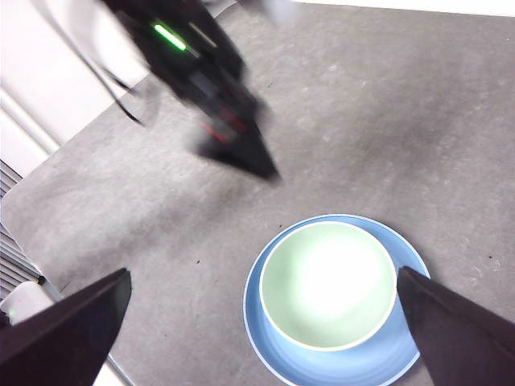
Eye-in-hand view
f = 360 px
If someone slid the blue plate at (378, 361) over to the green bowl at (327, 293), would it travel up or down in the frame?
up
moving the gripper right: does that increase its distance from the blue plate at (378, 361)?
nope
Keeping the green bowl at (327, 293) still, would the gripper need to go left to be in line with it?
nope
